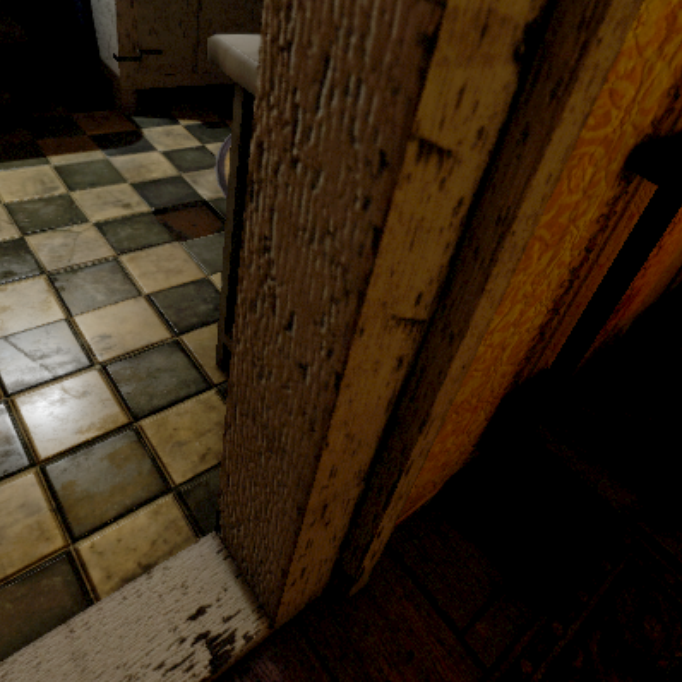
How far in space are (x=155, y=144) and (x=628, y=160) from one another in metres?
2.10

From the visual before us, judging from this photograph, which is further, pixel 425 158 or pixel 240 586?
pixel 240 586

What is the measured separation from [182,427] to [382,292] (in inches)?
39.1

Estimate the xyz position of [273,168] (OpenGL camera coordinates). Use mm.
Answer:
(-73, 191, -588)

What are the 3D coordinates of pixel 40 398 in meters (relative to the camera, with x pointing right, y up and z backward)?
(-0.72, -0.13, -1.40)

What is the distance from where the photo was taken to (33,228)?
183cm

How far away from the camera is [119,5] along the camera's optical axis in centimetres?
216

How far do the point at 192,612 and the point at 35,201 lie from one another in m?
1.51

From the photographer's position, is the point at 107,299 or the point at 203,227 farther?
the point at 203,227

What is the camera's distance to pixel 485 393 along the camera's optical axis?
110cm

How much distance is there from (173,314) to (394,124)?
1361mm

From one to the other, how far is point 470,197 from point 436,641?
0.98m

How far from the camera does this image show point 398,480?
89 cm

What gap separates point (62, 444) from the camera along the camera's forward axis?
133 centimetres

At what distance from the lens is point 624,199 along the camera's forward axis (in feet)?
2.94

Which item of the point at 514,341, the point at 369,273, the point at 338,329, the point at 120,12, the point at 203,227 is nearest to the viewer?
the point at 369,273

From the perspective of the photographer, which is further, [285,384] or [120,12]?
[120,12]

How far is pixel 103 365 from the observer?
59.1 inches

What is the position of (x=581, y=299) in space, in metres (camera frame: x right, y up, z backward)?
(0.51, 0.09, -1.13)

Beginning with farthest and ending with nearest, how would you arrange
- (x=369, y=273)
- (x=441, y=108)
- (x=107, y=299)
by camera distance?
(x=107, y=299) > (x=369, y=273) > (x=441, y=108)

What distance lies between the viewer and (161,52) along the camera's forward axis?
239cm

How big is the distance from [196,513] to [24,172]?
4.98 feet

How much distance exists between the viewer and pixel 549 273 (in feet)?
2.91
